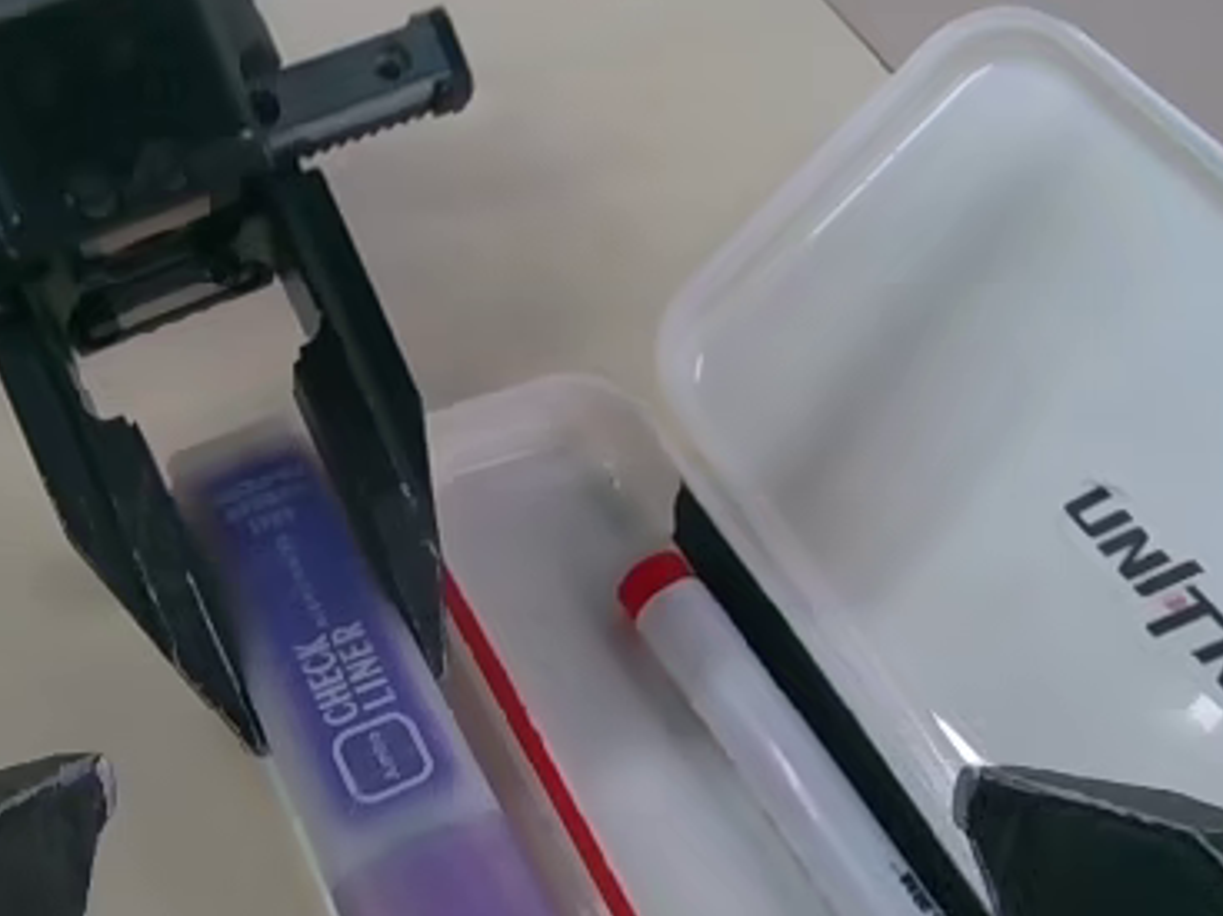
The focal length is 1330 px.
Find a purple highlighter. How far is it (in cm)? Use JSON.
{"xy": [384, 824], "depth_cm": 17.4}
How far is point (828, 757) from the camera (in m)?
0.214
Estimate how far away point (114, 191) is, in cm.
17.1
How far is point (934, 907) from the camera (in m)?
0.199
